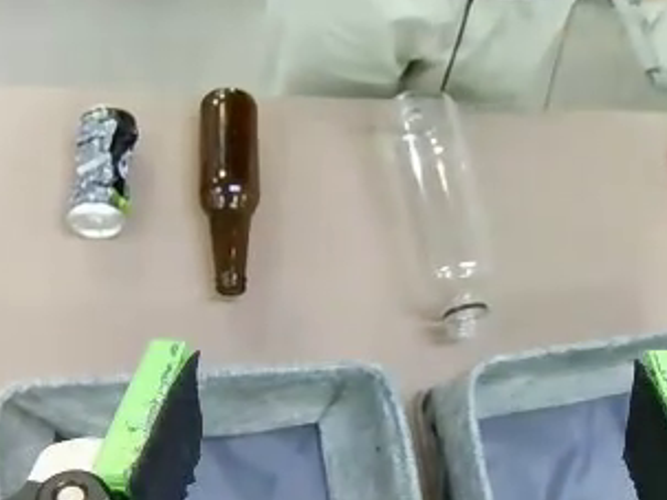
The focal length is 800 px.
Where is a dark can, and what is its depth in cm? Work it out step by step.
Location: (100, 201)
Opposite edges: (95, 239), (110, 107)
Size in pixels = sqrt((110 - 95)^2 + (239 - 107)^2) = 133 px
Actual size: about 11.5 cm
Depth = focal length * actual size / size in pixels = 800 * 11.5 / 133 = 69.2 cm
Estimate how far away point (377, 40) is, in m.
0.943
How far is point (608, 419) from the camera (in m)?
0.697
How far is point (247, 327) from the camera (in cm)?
66.2
